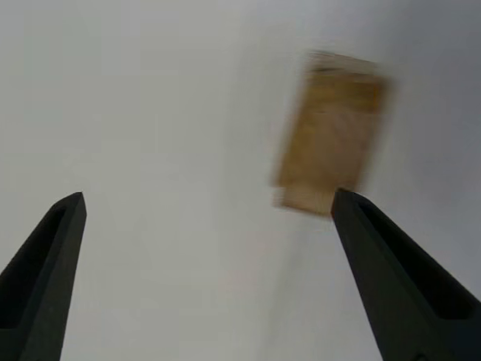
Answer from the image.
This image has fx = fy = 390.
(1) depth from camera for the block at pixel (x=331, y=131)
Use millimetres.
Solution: I'd say 156 mm.
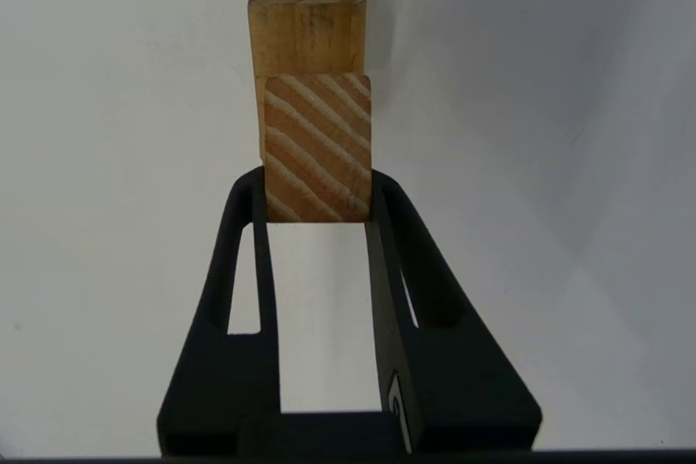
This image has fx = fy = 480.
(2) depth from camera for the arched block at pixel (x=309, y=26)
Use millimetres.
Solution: I'd say 102 mm.
